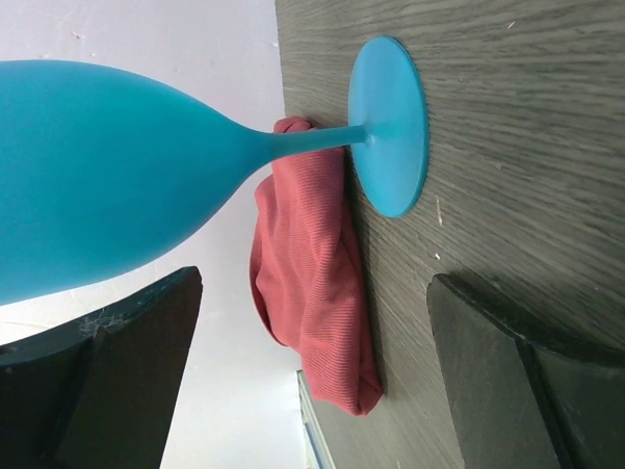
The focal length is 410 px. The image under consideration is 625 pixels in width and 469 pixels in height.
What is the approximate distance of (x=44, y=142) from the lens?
11.5 centimetres

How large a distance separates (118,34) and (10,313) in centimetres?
29.9

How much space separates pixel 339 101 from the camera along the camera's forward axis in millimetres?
221

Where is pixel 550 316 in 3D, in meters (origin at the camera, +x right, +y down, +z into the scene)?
(0.060, 0.021, 0.101)

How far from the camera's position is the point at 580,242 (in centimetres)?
8.9

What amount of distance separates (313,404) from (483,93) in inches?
17.63

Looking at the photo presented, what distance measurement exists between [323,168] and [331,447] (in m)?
0.34

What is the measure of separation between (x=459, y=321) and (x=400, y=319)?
0.251 ft

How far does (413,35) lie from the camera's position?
139 millimetres

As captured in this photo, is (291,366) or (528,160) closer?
(528,160)

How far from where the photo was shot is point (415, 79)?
0.14 m

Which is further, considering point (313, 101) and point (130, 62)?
point (130, 62)

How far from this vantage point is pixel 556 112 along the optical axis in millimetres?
89

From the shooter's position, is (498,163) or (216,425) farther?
(216,425)

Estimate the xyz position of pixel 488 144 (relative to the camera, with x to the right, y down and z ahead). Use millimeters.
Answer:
(49, -25, 113)

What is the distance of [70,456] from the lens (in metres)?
0.07

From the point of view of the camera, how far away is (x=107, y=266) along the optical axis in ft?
0.45

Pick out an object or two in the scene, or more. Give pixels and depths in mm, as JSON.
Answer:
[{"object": "dark wood-grain table", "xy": [528, 137], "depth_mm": 98}]
